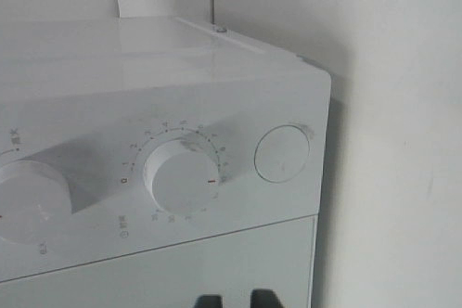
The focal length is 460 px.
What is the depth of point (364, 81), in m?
0.259
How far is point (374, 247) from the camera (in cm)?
27.2
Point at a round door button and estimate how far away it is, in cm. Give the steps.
Location: (284, 148)
Edge pixels: (272, 182), (291, 126)
Size in pixels = sqrt((291 - 272)**2 + (182 - 126)**2) = 59 px
Real size ~ 3.4 cm
Depth = focal length * real size / size in pixels = 460 * 3.4 / 59 = 26.5 cm
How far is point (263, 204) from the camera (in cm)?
27.7
